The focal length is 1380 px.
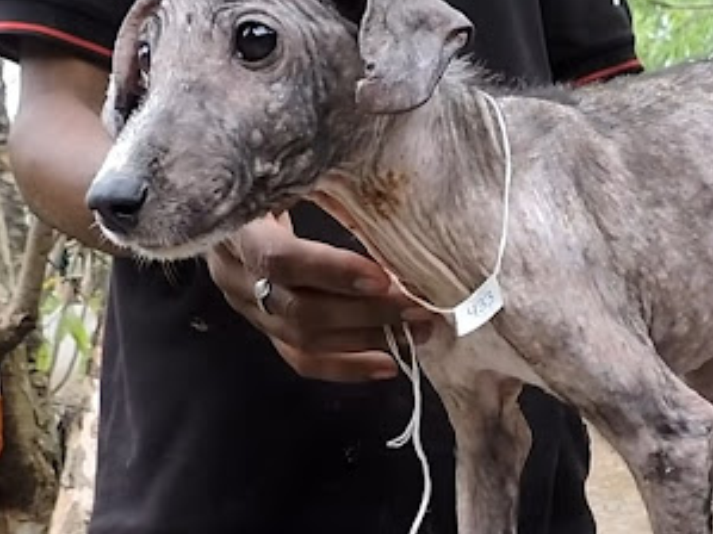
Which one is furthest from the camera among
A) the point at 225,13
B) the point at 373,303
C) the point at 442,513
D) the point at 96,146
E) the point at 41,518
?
the point at 41,518

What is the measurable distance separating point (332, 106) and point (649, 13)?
796 cm

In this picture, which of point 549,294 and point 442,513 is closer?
point 549,294

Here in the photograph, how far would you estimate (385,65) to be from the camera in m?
1.19

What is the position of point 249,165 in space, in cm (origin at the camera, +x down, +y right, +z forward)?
(-8, -9, 116)

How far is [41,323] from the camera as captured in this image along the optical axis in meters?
3.72

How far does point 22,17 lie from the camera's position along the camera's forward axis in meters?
1.72

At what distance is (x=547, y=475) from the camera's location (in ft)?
6.62

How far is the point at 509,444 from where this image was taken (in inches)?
60.6

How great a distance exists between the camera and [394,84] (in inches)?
46.7

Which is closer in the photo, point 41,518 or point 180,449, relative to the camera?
point 180,449

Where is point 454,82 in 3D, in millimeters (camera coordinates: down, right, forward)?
(-185, 98, 1400)

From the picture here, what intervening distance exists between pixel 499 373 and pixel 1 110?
8.61 feet

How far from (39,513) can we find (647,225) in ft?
8.40

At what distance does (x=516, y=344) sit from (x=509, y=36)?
761 millimetres

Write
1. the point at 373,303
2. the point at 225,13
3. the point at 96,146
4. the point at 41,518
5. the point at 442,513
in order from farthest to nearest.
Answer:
the point at 41,518
the point at 442,513
the point at 96,146
the point at 373,303
the point at 225,13

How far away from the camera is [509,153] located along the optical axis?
138 cm

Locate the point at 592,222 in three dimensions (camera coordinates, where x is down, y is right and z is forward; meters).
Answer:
(-0.04, 0.24, 1.39)

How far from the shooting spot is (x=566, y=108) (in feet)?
4.96

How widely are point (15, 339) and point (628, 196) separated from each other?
2.29 meters

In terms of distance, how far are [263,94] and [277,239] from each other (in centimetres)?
23

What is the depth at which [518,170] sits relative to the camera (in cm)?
138

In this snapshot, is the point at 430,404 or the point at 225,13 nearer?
the point at 225,13
